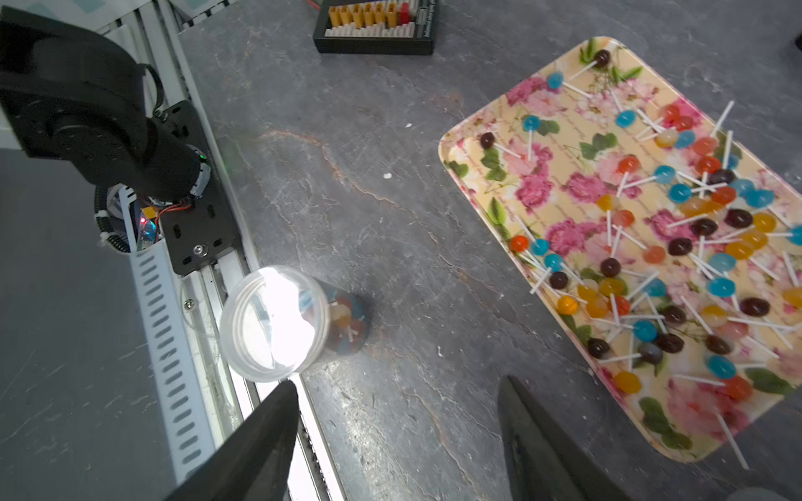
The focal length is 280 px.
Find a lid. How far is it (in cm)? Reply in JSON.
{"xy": [274, 322], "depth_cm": 15.0}
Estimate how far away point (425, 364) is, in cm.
24.0
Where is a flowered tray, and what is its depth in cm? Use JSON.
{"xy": [547, 190], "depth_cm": 26.1}
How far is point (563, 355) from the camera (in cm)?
22.9
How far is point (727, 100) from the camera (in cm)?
26.9
